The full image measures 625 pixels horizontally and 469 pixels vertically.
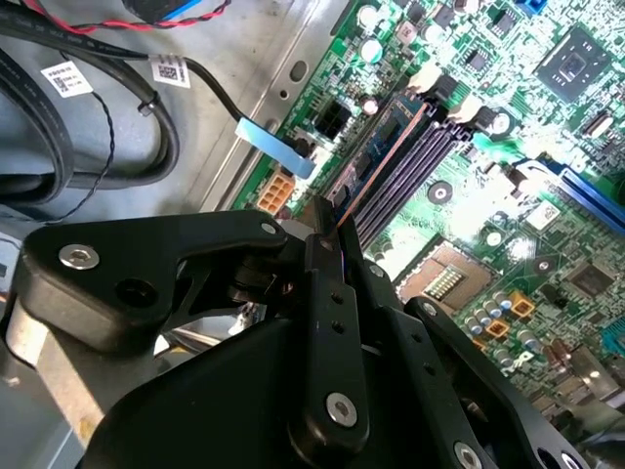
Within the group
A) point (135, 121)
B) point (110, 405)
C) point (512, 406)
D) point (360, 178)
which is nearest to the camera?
point (110, 405)

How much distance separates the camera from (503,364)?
0.232 meters

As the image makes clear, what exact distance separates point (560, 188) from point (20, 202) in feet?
0.828

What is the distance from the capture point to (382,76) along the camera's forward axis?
6.28 inches

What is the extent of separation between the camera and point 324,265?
4.36 inches

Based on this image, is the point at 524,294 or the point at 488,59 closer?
the point at 488,59

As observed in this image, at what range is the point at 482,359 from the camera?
0.102 meters

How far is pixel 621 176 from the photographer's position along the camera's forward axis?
18.1 cm

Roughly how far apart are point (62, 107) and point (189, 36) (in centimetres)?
7.1

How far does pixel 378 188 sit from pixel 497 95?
6.3 centimetres

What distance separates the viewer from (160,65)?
0.468ft

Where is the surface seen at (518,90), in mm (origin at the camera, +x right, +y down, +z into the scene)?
(88, -61, 162)

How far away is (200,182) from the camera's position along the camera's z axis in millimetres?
199

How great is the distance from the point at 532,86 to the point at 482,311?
0.397 ft

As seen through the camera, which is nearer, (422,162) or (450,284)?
(422,162)

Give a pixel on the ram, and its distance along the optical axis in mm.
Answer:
(386,157), 147 mm

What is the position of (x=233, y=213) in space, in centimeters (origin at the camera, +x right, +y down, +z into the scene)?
(-2.2, -0.6, 10.9)

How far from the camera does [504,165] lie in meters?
0.179
